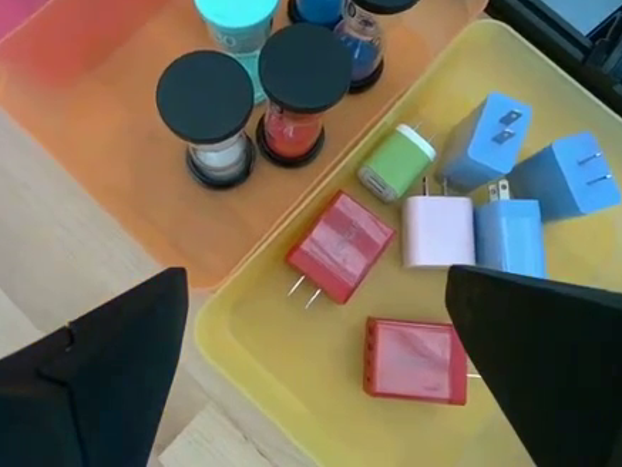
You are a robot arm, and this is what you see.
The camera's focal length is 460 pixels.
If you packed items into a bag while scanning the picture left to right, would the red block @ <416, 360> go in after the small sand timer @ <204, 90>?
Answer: yes
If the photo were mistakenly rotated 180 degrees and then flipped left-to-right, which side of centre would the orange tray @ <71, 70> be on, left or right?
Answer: left
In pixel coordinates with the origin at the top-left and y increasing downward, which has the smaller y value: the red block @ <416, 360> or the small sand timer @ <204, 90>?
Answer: the small sand timer
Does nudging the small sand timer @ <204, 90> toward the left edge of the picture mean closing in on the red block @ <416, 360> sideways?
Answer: no
